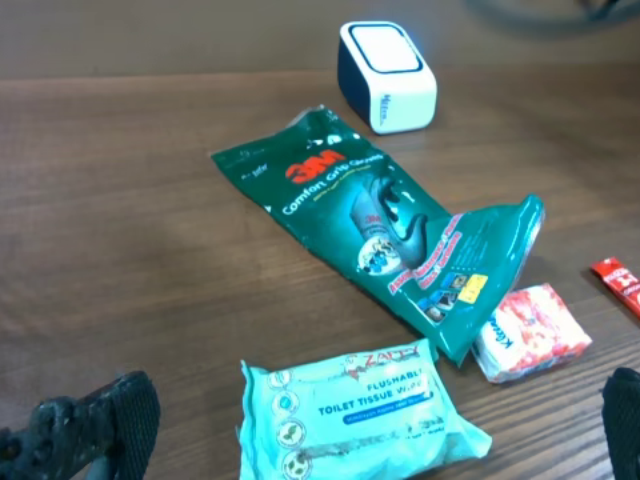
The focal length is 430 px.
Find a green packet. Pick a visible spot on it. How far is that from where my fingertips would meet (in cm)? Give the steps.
Where the fingertips would meet: at (377, 394), depth ≈ 9.5 cm
Green packet: at (352, 418), depth ≈ 22.3 cm
Ahead = object depth − fingertip depth = 22.3 − 9.5 = 12.8 cm
Right of the fingertips ≈ -1.4 cm
Down from the fingertips ≈ 5.8 cm
Total distance = √(ahead² + right² + down²) = √(12.8² + (-1.4)² + 5.8²) = 14.1 cm
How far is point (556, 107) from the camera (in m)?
0.636
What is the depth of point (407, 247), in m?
0.345
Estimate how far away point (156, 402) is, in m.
0.092
